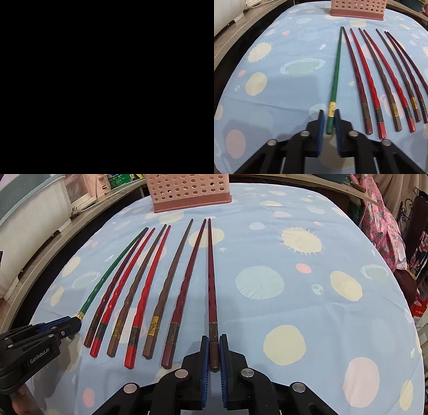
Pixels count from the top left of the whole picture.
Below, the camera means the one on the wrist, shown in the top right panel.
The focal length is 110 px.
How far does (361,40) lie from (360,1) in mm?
159

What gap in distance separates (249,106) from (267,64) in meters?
0.085

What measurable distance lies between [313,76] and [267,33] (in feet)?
0.711

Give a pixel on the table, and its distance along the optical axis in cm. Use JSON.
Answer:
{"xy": [262, 111], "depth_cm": 13.5}

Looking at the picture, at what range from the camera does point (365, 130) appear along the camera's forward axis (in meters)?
0.113

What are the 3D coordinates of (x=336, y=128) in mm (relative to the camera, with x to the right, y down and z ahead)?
(14, 39, 96)

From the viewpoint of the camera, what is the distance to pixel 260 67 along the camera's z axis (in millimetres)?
181

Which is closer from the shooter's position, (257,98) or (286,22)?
(257,98)

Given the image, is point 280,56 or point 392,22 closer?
point 280,56

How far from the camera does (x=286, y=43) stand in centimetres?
21.2

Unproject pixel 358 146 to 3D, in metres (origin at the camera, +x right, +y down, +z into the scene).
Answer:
(0.024, 0.040, 0.062)

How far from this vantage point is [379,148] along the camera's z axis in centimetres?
6.0

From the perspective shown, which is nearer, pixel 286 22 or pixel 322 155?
pixel 322 155

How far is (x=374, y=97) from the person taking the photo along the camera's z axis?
13.1cm

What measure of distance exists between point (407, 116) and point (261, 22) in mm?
437

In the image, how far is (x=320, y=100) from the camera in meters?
0.139

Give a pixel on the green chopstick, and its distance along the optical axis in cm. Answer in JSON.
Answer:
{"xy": [336, 68], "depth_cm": 16.4}

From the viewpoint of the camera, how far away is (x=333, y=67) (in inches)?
6.57

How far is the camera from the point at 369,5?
0.235 metres
